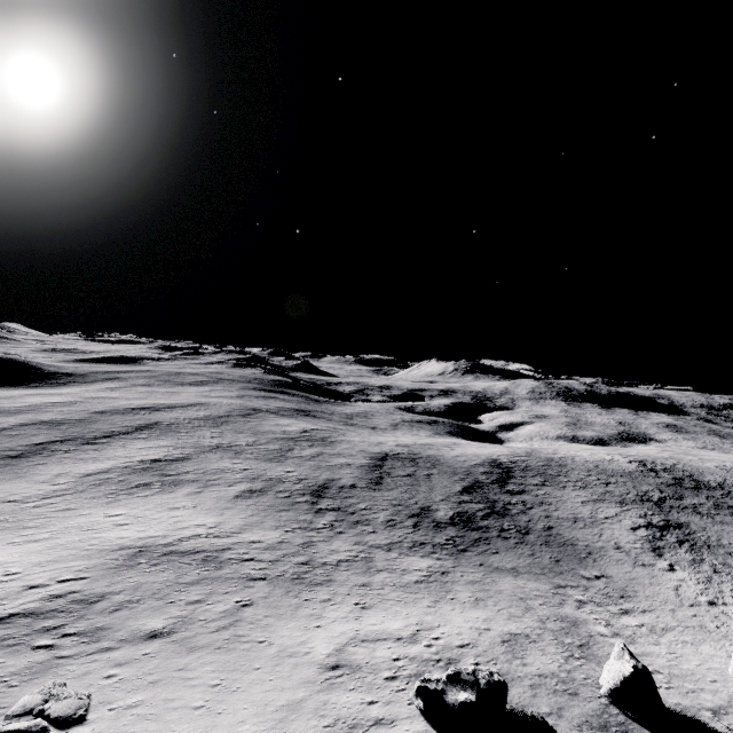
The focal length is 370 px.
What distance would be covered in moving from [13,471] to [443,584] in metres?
51.3

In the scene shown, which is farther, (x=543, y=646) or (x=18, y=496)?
(x=18, y=496)

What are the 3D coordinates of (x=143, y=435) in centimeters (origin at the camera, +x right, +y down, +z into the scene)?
(-3692, 1149, 6075)

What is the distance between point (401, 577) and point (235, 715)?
15.7 metres

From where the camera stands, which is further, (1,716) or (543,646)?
(543,646)

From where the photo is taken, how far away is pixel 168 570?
21844 millimetres

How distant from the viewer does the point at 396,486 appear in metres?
46.0

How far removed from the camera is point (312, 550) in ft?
91.4

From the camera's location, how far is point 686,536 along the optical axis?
39.7 meters

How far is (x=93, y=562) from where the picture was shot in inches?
866

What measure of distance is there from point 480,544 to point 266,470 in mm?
27079

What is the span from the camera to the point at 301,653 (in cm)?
1611

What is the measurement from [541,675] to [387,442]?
53.1 metres

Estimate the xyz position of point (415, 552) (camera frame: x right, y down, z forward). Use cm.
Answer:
(410, 1567, 3086)

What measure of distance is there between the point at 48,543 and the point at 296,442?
37804 mm

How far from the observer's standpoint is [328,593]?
21906 millimetres

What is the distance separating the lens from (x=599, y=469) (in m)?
61.1

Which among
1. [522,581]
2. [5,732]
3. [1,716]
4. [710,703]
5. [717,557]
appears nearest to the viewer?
[5,732]

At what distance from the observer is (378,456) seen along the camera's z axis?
57.7 meters

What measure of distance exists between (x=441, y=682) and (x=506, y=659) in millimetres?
6296

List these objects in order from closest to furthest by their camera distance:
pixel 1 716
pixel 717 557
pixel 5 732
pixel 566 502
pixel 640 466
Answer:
pixel 5 732 < pixel 1 716 < pixel 717 557 < pixel 566 502 < pixel 640 466

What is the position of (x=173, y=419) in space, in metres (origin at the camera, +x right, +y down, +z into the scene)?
(-37.98, 10.48, 72.12)

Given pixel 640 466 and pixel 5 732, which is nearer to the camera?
pixel 5 732
